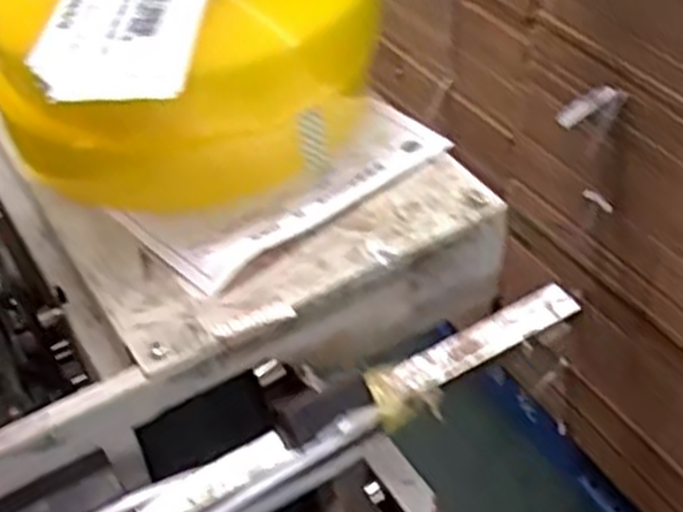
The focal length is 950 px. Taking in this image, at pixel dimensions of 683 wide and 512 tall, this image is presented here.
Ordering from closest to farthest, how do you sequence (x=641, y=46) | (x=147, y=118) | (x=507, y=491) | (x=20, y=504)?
(x=20, y=504), (x=147, y=118), (x=641, y=46), (x=507, y=491)

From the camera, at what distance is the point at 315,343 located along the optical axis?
0.60m

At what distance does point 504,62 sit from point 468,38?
0.291 ft

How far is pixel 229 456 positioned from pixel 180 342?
0.241 ft

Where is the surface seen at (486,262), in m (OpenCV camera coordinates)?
(0.097, 0.005, 0.642)

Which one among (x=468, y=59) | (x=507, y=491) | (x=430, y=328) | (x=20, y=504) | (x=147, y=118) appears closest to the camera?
(x=20, y=504)

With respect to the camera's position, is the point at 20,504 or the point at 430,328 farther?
the point at 430,328

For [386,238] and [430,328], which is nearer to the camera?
[386,238]

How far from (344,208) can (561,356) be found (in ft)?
2.82

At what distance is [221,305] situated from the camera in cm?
56.7

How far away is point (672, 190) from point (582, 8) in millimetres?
236

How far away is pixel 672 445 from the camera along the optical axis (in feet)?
4.18

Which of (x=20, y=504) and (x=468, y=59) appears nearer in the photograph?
(x=20, y=504)

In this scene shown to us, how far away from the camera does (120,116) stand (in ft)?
1.87

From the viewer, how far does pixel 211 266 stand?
0.58 m

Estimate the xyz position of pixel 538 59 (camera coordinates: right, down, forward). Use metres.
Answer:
(0.244, -0.243, 1.202)

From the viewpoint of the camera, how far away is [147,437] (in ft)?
1.82

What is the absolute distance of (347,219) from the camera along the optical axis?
2.021 ft

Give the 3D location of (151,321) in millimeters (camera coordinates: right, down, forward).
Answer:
(-115, 40, 565)

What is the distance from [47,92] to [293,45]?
0.511ft

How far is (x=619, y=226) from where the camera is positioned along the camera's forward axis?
119.3cm

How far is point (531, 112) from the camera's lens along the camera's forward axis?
49.44 inches

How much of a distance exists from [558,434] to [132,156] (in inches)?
44.97
